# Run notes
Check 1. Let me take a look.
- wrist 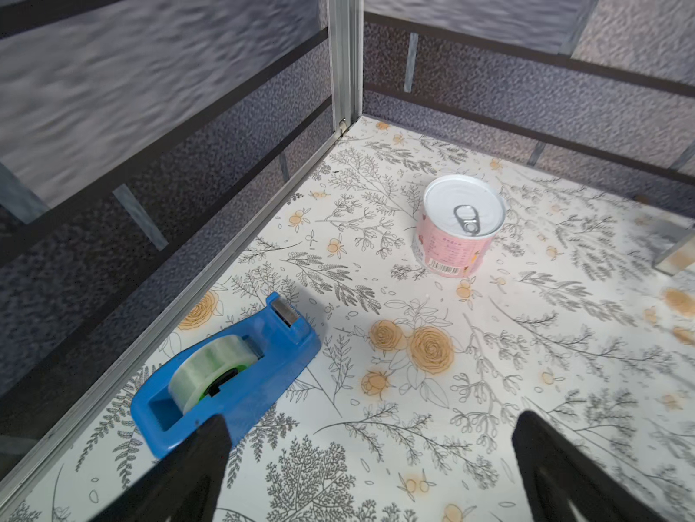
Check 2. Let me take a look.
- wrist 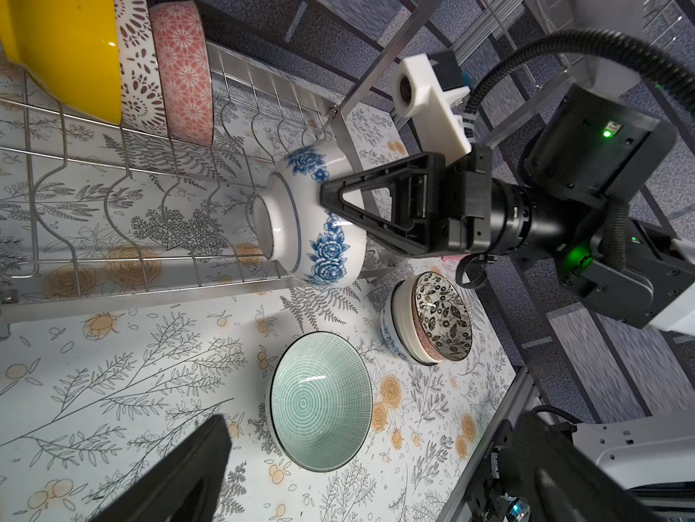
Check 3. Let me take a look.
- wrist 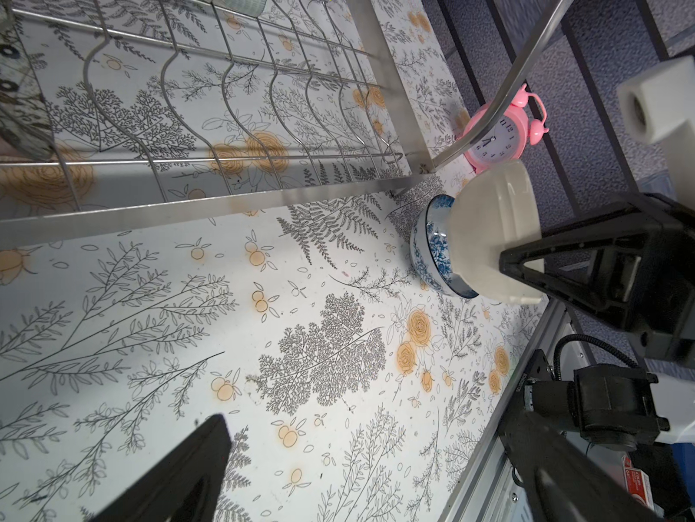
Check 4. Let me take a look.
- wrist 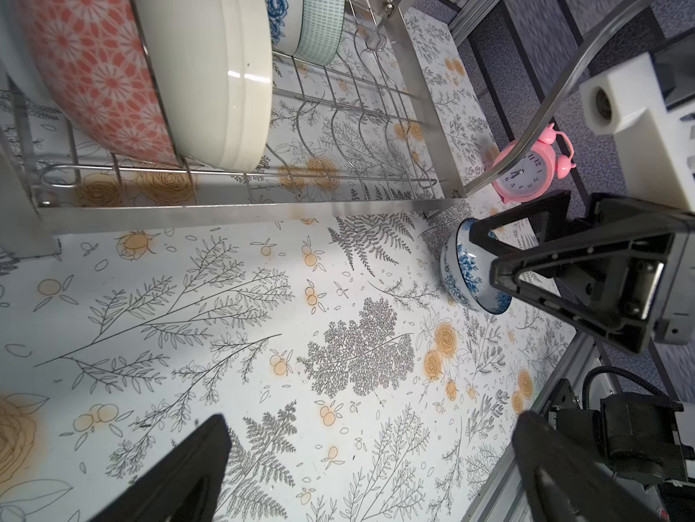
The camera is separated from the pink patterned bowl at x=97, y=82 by 5.2in.
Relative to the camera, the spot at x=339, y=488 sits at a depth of 9.5in.
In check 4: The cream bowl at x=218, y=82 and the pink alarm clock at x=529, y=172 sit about 21.4in from each other.
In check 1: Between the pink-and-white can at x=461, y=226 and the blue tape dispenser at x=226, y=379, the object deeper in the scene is the pink-and-white can.
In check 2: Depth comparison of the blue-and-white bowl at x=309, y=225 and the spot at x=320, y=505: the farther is the spot at x=320, y=505.
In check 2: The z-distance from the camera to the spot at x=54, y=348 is 8.9in.
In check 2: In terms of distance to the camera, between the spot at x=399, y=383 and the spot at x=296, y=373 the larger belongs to the spot at x=399, y=383.
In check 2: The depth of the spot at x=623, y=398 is 22.9in.
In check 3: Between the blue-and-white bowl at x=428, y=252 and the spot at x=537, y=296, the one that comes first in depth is the spot at x=537, y=296.
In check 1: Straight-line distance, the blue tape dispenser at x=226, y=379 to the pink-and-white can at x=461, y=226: 8.3in.
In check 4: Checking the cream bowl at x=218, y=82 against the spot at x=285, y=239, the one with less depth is the cream bowl at x=218, y=82.
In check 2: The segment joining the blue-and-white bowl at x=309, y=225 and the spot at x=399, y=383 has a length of 12.0in.
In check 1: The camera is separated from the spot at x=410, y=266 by 11.7in.
